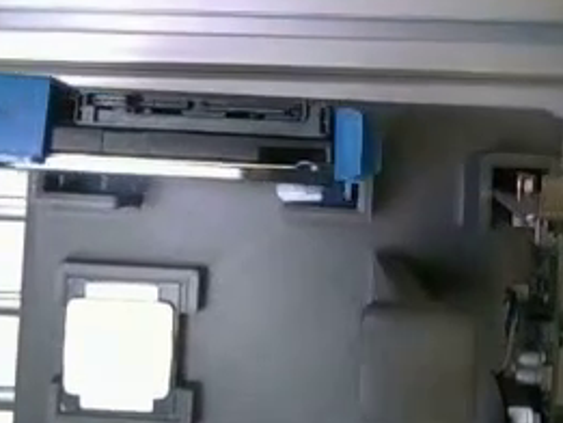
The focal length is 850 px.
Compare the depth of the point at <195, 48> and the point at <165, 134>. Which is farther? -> The point at <195, 48>.
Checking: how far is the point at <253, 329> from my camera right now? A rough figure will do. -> 14 inches.
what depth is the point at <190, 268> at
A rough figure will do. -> 13 inches.
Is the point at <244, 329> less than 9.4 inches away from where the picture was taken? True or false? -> False.
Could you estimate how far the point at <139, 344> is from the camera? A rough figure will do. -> 13 inches.
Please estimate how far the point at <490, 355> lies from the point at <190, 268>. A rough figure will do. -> 5 inches.
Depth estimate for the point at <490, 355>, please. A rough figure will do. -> 14 inches.
